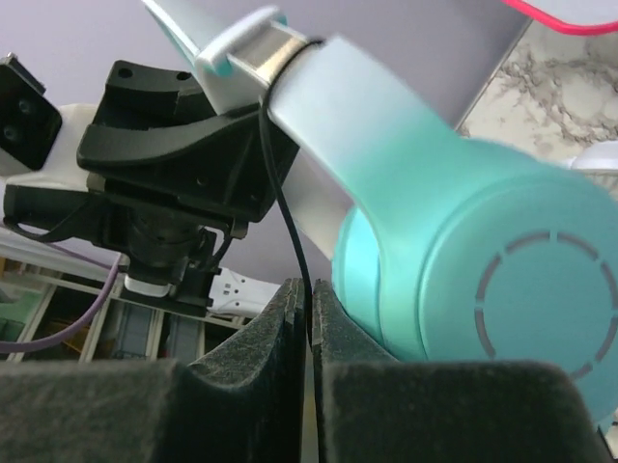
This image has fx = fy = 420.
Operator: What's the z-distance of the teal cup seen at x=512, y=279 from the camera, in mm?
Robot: I'd say 90 mm.
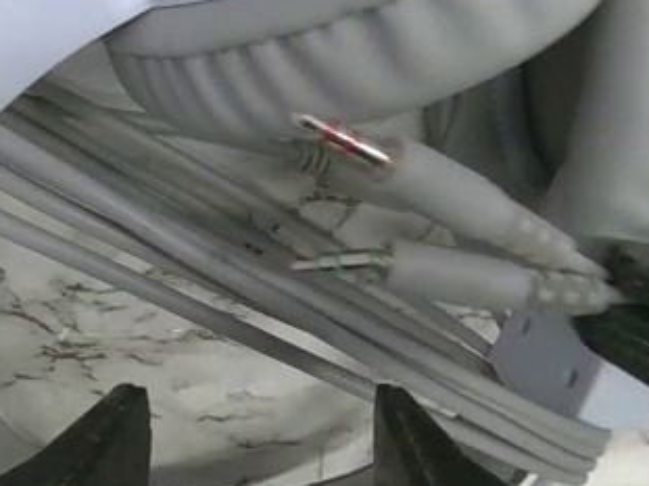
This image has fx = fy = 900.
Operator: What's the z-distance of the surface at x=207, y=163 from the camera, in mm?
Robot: I'd say 211 mm.
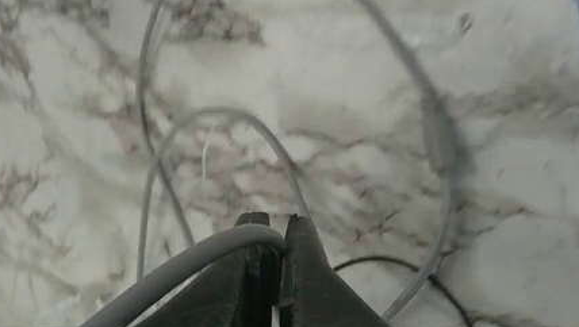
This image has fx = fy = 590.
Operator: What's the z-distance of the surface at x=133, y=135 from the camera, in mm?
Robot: I'd say 364 mm.
